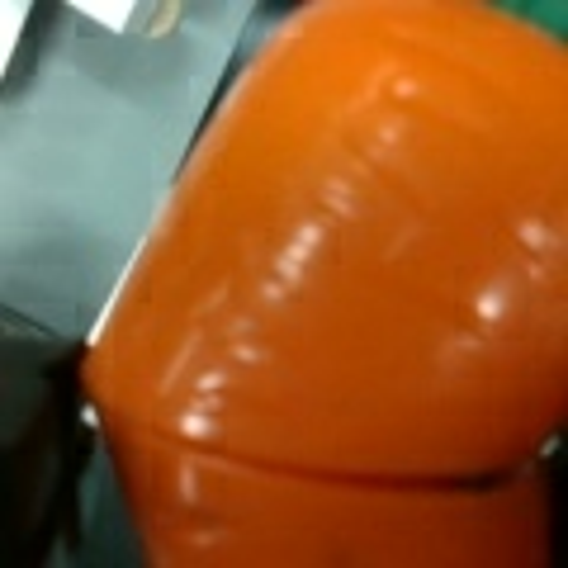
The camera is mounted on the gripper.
depth of the spot at 82,239 = 31 centimetres.
the spot at 82,319 depth estimate = 32 centimetres.
the spot at 30,281 depth from viewpoint = 32 centimetres.
measured depth of the spot at 168,168 = 29 centimetres.
the spot at 134,243 depth estimate = 30 centimetres.
deeper object, the spot at 215,101 vs the spot at 78,300 = The spot at 78,300.
